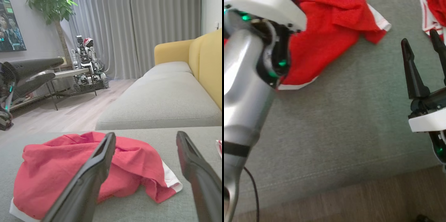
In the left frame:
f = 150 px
Q: I need to know which is nearer the camera, the point at x=181, y=144 or the point at x=157, y=48.
A: The point at x=181, y=144
Q: closer one? the point at x=32, y=31 / the point at x=199, y=108
A: The point at x=199, y=108
Q: Say how far the point at x=199, y=108 is from the point at x=71, y=64.
A: About 308 centimeters
Q: Along the viewing direction, how far away is the point at x=32, y=43?
A: About 290 centimeters
Q: camera to the point at x=66, y=83 distance pls
A: About 355 centimeters
Q: How long would a straight line from the point at x=181, y=144 to the point at x=157, y=48 be?
A: About 276 centimeters
Q: what depth is the point at x=71, y=64 at
A: About 329 centimeters
